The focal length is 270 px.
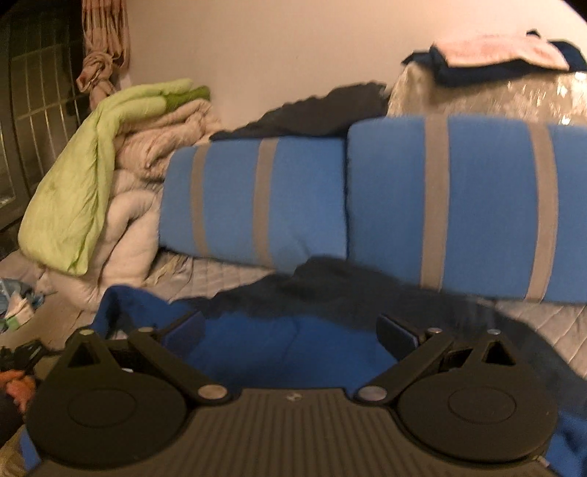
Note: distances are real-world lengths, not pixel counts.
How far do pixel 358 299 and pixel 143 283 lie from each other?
648 millimetres

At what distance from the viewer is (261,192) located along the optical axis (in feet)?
2.048

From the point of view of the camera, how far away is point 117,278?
70.0 centimetres

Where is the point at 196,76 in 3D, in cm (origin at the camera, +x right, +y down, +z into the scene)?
(-41.7, -75.6, 97.2)

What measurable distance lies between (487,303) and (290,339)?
0.362 m

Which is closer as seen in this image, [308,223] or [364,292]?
[364,292]

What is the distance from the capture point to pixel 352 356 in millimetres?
370

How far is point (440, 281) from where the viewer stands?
1.503 ft

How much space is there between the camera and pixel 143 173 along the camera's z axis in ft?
2.537

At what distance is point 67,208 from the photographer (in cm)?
53.0

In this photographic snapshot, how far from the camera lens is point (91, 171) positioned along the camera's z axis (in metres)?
0.568

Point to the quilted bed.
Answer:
[539,322]

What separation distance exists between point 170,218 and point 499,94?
0.917m

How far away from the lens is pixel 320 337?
41.0 centimetres

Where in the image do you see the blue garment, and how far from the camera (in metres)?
(285, 352), 0.397 metres

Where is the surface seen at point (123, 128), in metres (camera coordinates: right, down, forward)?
(-0.549, -0.396, 0.707)

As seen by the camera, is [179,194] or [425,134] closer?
[425,134]

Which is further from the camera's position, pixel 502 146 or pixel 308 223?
pixel 308 223

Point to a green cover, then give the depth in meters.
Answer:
(69,198), 0.534 meters

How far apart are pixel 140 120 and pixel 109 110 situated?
13.3 cm
